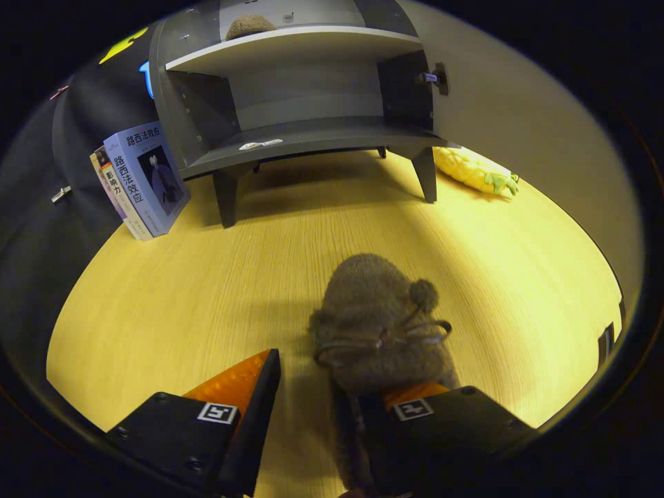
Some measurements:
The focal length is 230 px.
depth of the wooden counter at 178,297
~23.2 centimeters
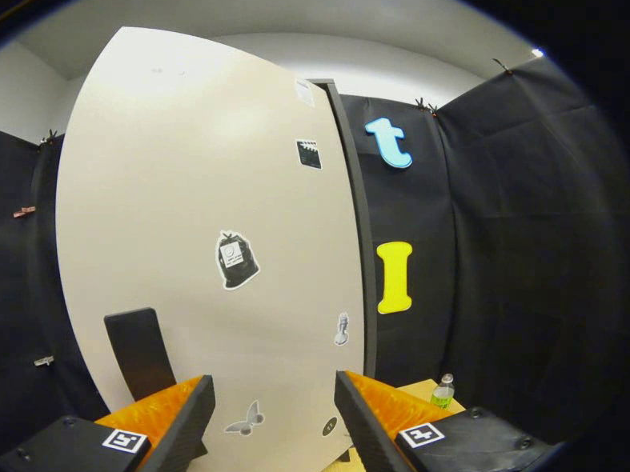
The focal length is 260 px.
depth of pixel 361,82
~113.0 centimeters
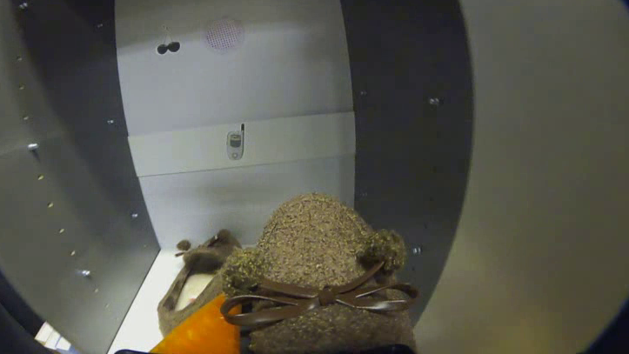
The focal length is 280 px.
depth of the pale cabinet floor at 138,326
~25.2 centimeters
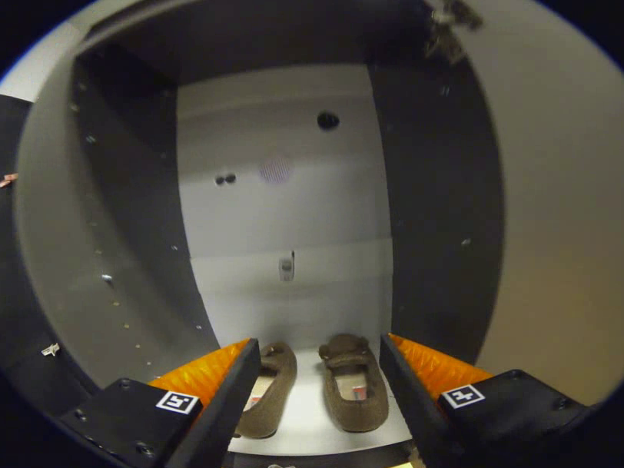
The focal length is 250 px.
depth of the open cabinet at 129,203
~25.3 centimeters
